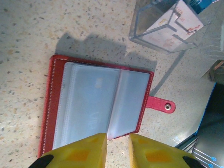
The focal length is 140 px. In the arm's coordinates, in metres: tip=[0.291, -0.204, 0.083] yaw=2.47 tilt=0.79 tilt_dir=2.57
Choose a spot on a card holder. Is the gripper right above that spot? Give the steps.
Card holder: at (49, 110)
Where the gripper would land: (71, 106)
Error right in the picture ≈ -0.018 m
Error up in the picture ≈ 0.002 m
Picture right, in the arm's axes = (cos(yaw), sin(yaw)) = (cos(2.47), sin(2.47)) = (-0.783, 0.622)
Picture up, in the arm's axes = (-sin(yaw), cos(yaw)) = (-0.622, -0.783)
Move = error right × picture right + error up × picture up = -0.018 × (-0.783, 0.622) + 0.002 × (-0.622, -0.783) = (0.013, -0.013) m
Goal = tip + move = (0.291, -0.204) + (0.013, -0.013) = (0.304, -0.217) m
Length of the move = √(0.013² + (-0.013)²) = 0.018 m
Lined up (within 0.02 m)? 0.018 < 0.02, so yes
